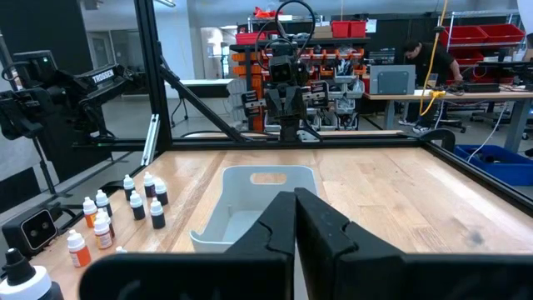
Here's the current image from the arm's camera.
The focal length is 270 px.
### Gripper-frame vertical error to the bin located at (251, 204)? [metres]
down by 0.185

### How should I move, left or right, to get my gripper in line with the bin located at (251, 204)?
left

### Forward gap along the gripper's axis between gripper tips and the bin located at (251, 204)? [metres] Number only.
0.293

